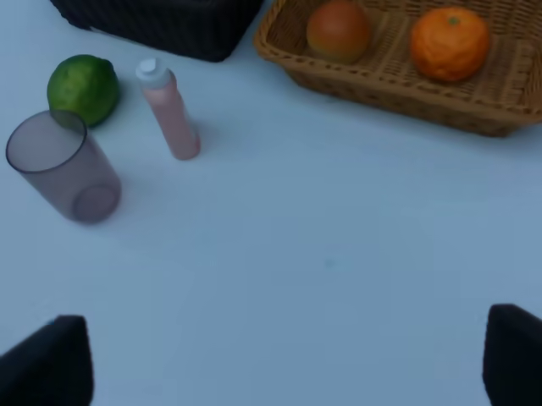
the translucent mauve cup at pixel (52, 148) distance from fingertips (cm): 40.9
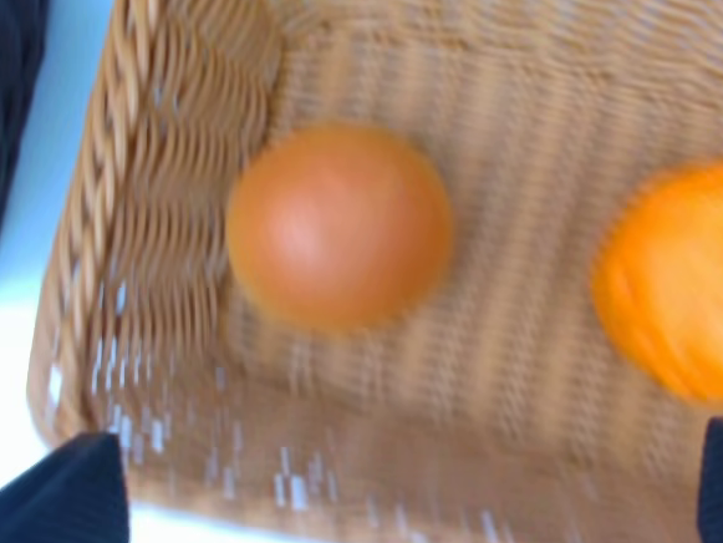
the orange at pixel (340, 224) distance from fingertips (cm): 10.3
